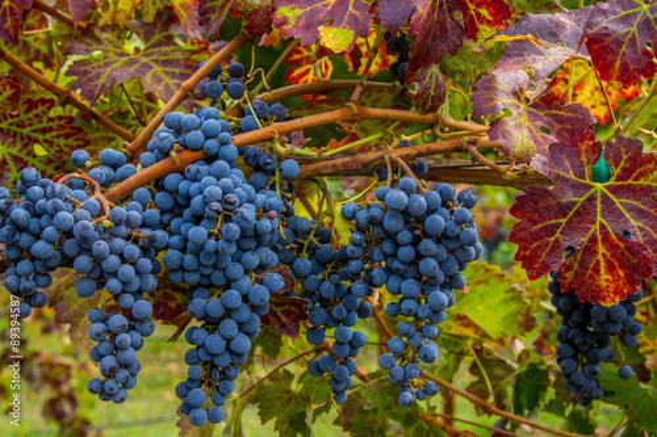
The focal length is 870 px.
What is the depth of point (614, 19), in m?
0.635
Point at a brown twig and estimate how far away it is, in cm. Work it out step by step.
Position in the image: (266, 137)
Endpoints: (105, 194), (434, 116)
Span in the image = sqrt((434 - 105)^2 + (194 - 116)^2) = 338 px
Physical span ≈ 23.2 cm
Depth = focal length * physical span / span in the image = 870 * 23.2 / 338 = 59.7 cm
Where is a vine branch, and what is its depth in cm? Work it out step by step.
Position in the image: (183, 93)
Endpoints: (128, 152), (243, 33)
Span in the image = sqrt((243 - 128)^2 + (152 - 33)^2) = 165 px
Physical span ≈ 12.4 cm
Depth = focal length * physical span / span in the image = 870 * 12.4 / 165 = 65.4 cm
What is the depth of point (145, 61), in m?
0.764
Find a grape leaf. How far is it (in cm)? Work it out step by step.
Position in the image: (130, 64)
Endpoints: (71, 64), (188, 57)
Span in the image = sqrt((188 - 71)^2 + (64 - 57)^2) = 117 px
Physical span ≈ 10.2 cm
Depth = focal length * physical span / span in the image = 870 * 10.2 / 117 = 75.8 cm
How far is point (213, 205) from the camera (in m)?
0.567
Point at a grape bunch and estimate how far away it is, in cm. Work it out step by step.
Position in the image: (418, 269)
Endpoints: (407, 406), (413, 180)
Span in the image = sqrt((413 - 407)^2 + (406 - 180)^2) = 226 px
Physical span ≈ 16.0 cm
Depth = focal length * physical span / span in the image = 870 * 16.0 / 226 = 61.6 cm
